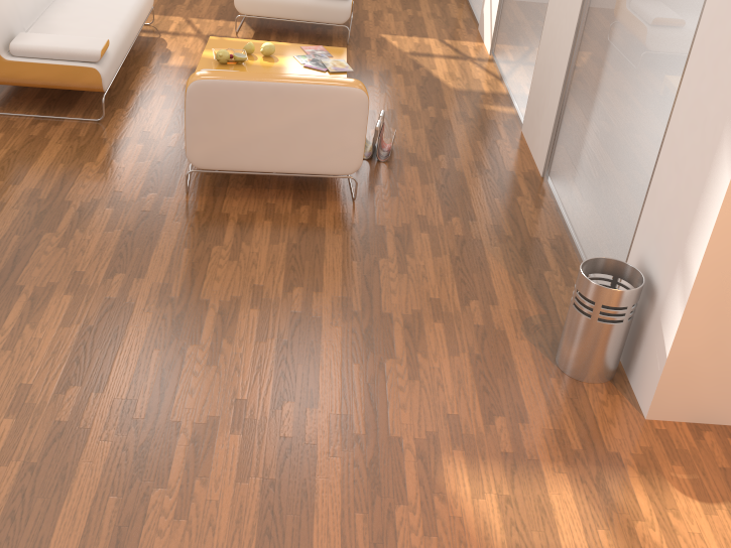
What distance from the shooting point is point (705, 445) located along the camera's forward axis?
3.40 meters

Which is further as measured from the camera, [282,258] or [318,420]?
[282,258]

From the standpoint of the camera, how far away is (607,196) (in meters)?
4.19

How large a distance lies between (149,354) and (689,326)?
6.68 ft

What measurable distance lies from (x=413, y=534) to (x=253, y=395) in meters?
0.85

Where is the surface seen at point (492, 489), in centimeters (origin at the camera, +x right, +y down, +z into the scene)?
(43, 74, 308)

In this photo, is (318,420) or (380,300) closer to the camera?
(318,420)

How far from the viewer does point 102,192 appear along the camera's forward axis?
460 cm

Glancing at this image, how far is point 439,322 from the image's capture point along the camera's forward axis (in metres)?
3.91

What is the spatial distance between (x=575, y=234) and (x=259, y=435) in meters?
2.20

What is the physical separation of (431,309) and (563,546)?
1352mm

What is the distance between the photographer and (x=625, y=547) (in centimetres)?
292

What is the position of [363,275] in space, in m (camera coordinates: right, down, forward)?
(-0.01, 0.01, 4.18)

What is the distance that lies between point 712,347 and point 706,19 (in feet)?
3.86

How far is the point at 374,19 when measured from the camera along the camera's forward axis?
7.78 meters

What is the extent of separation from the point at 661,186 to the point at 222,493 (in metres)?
2.02

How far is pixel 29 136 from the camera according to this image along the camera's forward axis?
5094mm

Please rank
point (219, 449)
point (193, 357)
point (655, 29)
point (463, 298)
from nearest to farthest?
point (219, 449)
point (193, 357)
point (655, 29)
point (463, 298)

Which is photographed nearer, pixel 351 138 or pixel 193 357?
pixel 193 357

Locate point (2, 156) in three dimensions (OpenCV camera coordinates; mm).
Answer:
(-1994, -646, 4843)

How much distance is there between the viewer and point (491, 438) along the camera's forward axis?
10.8 feet

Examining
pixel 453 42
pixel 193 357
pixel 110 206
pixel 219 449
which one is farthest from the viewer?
pixel 453 42

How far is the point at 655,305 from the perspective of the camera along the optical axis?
11.4 feet
